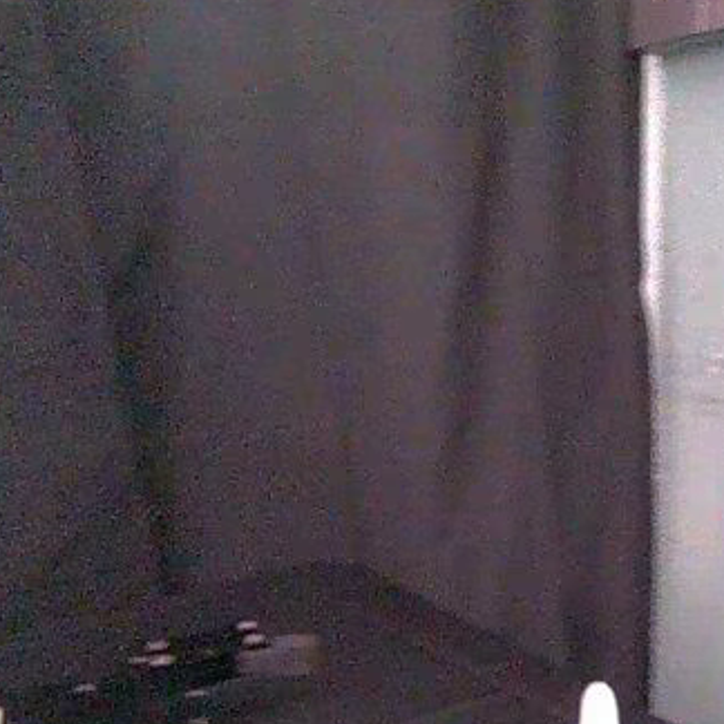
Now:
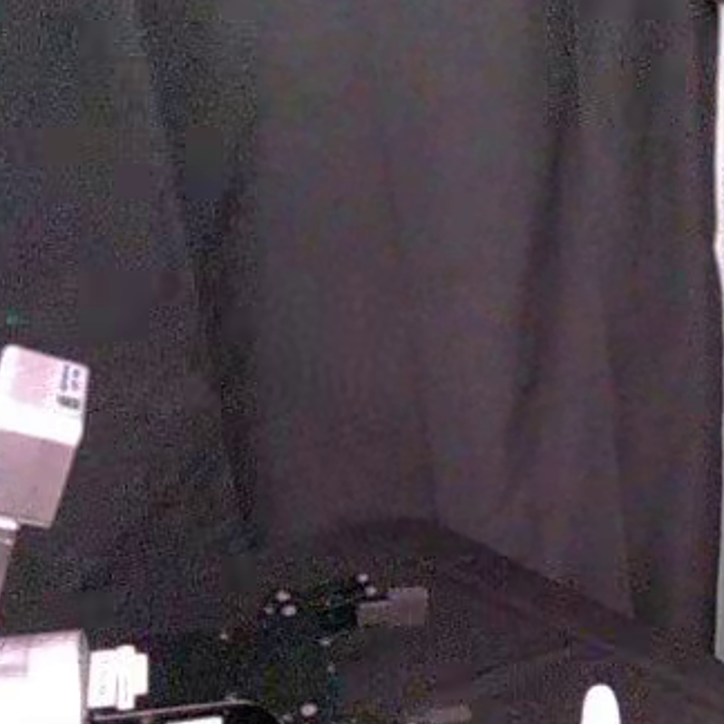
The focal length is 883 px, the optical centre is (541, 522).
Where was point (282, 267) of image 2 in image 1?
[201, 306]
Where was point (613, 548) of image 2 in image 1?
[547, 594]
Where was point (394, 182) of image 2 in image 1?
[318, 223]
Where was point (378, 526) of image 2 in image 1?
[303, 572]
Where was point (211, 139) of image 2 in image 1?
[126, 176]
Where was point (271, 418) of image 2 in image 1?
[189, 461]
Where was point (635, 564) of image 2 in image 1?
[570, 610]
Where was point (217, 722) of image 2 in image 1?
out of view
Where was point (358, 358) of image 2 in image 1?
[282, 400]
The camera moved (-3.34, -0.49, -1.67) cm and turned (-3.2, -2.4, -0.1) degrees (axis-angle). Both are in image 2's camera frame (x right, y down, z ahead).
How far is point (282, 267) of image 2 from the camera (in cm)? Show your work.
Match in image 1: (201, 306)
Lens distortion: small
With the camera's turn undone = (201, 306) rotated by (3.2, 2.4, 0.1) degrees = (238, 256)
Disparity in x = 238 - 282 = -44 px
Pixels from centre = 238 - 541 = -303 px
Depth = (focal length × move right - pixels from centre × move ahead) / disparity = (883 × (-3.34) - (-303) × (-1.67)) / (-44) = (-2949.22 - 506.01) / (-44) = -3455.23 / (-44) = 78.5 cm
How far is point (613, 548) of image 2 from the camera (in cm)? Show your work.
Match in image 1: (547, 594)
Lens distortion: small
With the camera's turn undone = (547, 594) rotated by (3.2, 2.4, 0.1) degrees = (584, 545)
Disparity in x = 584 - 613 = -29 px
Pixels from centre = 584 - 541 = 43 px
Depth = (focal length × move right - pixels from centre × move ahead) / disparity = (883 × (-3.34) - 43 × (-1.67)) / (-29) = (-2949.22 - (-71.81)) / (-29) = -2877.41 / (-29) = 99.2 cm
